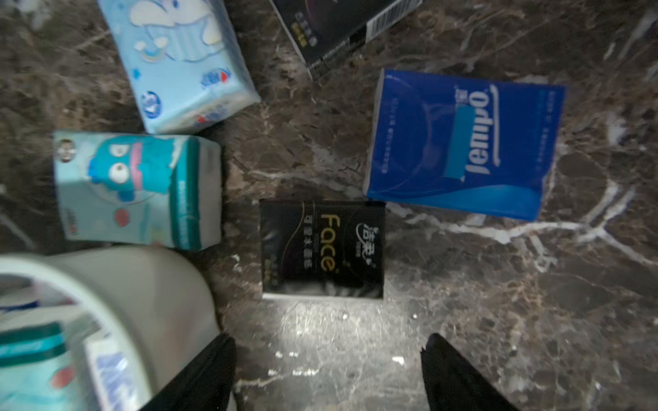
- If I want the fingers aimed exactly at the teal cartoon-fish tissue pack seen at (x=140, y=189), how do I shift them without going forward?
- Roughly 9.1 centimeters to the left and 4.6 centimeters up.
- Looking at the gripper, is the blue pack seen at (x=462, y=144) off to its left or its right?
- The answer is right.
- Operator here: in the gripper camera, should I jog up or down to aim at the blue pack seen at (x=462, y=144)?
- Go up to aim at the blue pack seen at (x=462, y=144).
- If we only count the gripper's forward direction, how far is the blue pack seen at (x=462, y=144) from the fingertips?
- It's 3.6 centimeters.
